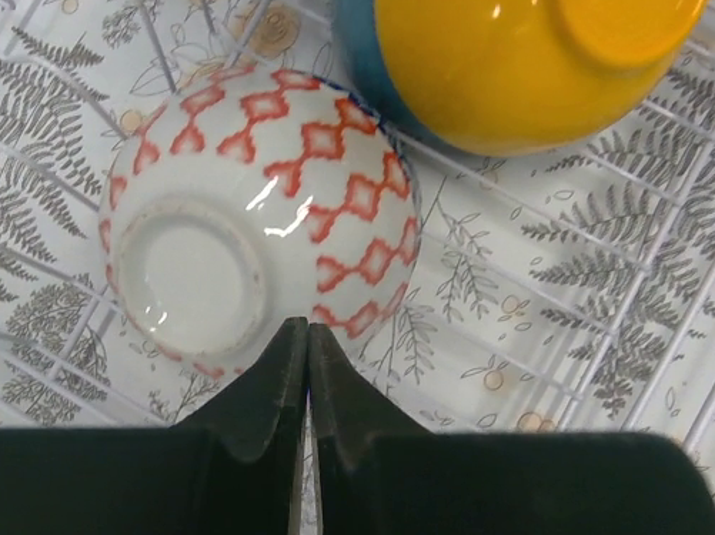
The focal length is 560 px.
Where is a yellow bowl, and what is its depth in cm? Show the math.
Location: (528, 29)
Edges: (377, 37), (685, 37)
Apparent size = 685 − 377 = 308 px
Actual size ≈ 9.2 cm
Depth = focal length × actual size ÷ apparent size = 560 × 9.2 ÷ 308 = 16.7 cm
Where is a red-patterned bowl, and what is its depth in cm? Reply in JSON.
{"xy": [259, 203], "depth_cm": 15.8}
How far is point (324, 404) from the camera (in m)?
0.090
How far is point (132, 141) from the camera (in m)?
0.179
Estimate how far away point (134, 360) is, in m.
0.256
